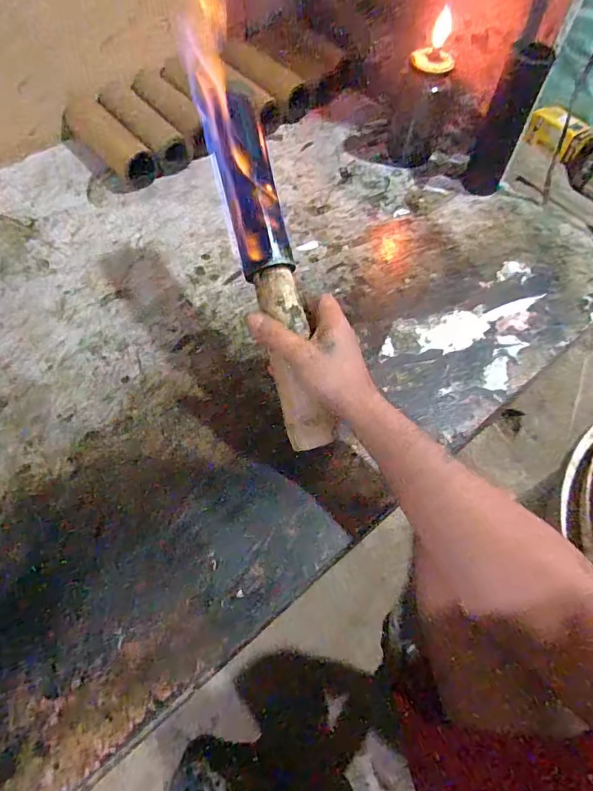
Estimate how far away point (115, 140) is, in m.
0.670
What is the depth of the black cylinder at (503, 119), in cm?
64.3
